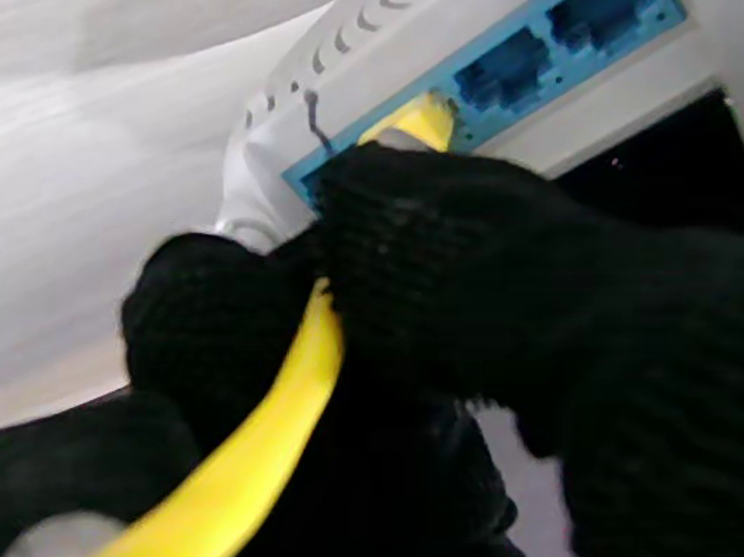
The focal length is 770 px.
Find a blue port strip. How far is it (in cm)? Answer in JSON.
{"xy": [579, 54], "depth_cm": 11.8}
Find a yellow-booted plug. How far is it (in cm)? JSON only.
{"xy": [417, 128], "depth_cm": 12.9}
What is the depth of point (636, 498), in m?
0.063
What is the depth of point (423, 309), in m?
0.087
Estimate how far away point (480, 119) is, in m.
0.129
